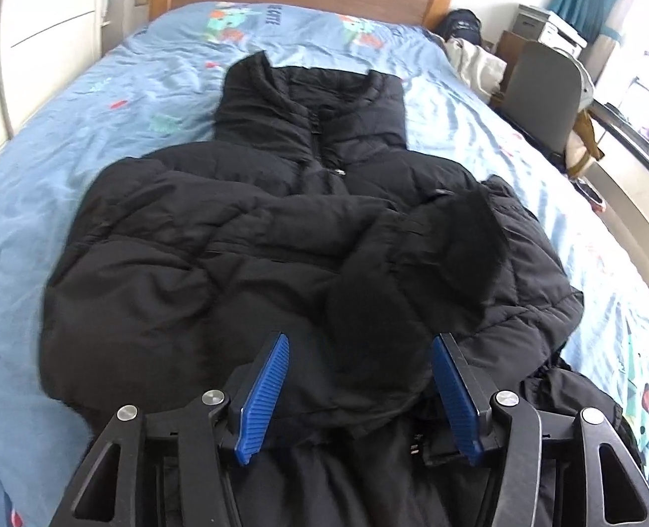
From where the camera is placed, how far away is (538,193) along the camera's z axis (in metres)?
0.490

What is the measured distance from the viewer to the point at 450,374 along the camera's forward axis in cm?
8.5

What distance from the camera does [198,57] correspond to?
2.252ft

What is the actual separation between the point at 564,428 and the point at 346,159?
357mm

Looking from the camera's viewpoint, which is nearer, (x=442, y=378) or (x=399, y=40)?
(x=442, y=378)

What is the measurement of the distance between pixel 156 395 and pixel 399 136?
16.91 inches

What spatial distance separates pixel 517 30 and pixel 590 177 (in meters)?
1.070

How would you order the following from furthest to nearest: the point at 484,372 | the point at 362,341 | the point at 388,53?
the point at 388,53 > the point at 362,341 > the point at 484,372

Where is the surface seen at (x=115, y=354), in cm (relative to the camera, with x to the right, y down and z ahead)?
(-11.3, 4.8, 13.1)

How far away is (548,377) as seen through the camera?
0.190 metres

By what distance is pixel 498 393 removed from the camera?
6.9cm

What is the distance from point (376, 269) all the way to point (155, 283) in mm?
124

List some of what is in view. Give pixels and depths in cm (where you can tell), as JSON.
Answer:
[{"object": "blue bed", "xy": [104, 119]}, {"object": "large black puffer coat", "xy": [264, 238], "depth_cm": 19.0}]

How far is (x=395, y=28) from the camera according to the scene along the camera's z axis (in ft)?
3.654

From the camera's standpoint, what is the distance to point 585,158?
959 mm

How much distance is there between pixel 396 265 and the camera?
5.78 inches

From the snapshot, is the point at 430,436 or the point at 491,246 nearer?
the point at 491,246

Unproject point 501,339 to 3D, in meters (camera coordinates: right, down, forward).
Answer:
(0.125, 0.056, 0.187)
